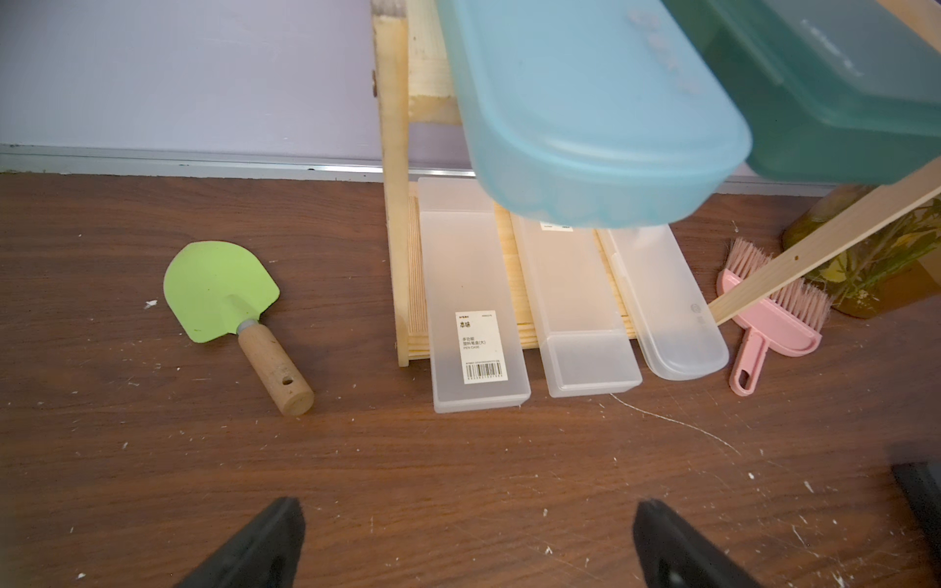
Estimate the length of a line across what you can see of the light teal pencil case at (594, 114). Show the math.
Physical size ~ 7.4 cm
Endpoints: (461, 114), (740, 114)
Apparent size = 740 - 461 = 279 px
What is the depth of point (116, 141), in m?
0.337
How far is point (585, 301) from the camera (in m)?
0.287
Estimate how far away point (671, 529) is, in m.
0.078
